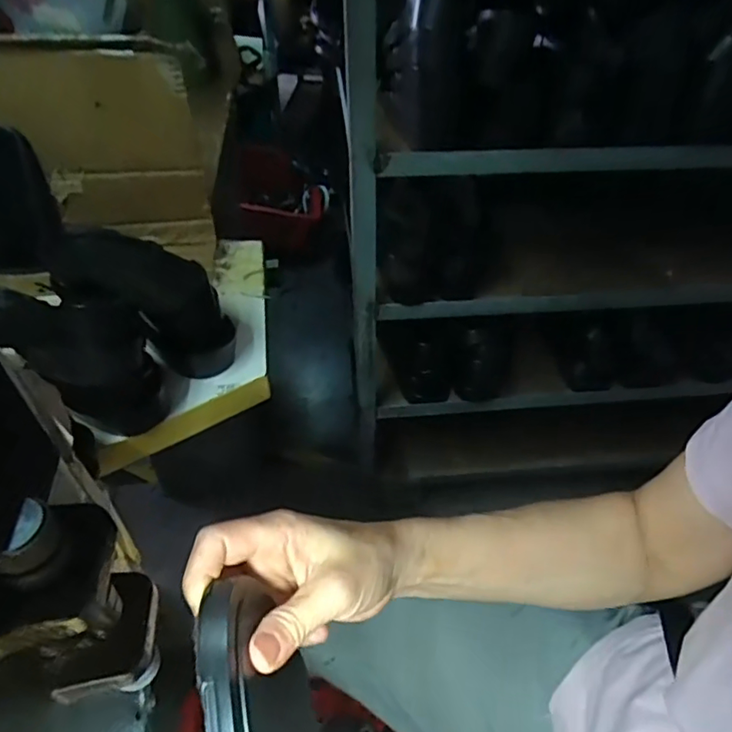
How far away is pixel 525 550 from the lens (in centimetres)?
37.8

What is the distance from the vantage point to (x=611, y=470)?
115.8 cm

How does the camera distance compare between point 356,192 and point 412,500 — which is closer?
point 356,192

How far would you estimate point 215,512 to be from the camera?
4.127ft

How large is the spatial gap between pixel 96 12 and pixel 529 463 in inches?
47.88

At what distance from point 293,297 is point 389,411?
68.4cm

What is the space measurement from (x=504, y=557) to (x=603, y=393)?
723mm

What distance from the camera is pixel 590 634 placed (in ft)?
1.640

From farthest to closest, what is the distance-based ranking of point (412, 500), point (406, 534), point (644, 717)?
1. point (412, 500)
2. point (644, 717)
3. point (406, 534)

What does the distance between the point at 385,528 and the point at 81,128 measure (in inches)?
23.48

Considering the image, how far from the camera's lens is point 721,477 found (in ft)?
1.062

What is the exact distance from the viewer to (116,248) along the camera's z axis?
65.4 centimetres

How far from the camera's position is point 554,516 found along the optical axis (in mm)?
394

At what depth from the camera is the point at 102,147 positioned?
67.0 cm

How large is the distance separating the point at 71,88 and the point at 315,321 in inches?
38.09

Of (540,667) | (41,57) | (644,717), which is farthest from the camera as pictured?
(41,57)

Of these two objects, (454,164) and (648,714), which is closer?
(648,714)

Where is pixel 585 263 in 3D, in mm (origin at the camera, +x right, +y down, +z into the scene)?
(362, -169, 904)

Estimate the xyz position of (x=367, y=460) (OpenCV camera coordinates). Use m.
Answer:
(0.003, 0.185, 1.091)

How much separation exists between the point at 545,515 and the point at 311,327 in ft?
3.991

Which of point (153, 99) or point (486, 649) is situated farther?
point (153, 99)

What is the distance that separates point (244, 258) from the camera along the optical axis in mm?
723

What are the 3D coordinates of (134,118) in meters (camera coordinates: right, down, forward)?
(-0.265, -0.284, 0.652)
